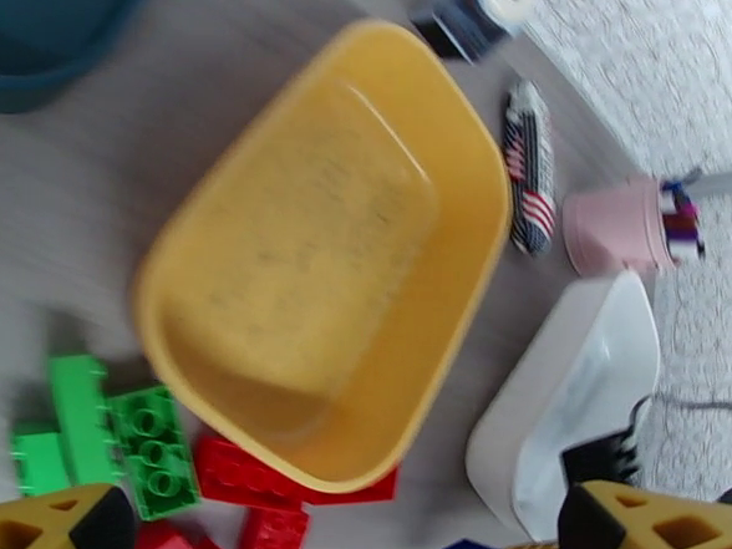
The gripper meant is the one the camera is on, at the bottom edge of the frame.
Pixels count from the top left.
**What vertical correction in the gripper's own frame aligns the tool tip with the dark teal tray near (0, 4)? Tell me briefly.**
Move the gripper 11.7 centimetres up.

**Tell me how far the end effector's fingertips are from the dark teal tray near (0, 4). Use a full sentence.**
The dark teal tray near (0, 4) is located 28.3 centimetres from the end effector's fingertips.

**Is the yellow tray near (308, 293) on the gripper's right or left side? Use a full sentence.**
To grasp the yellow tray near (308, 293), the jaws have to slide left.

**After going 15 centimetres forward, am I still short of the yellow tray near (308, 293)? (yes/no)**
yes

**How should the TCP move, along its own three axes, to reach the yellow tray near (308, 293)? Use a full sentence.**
The gripper should go 1.4 centimetres left, 6.9 centimetres down and 21.5 centimetres forward.

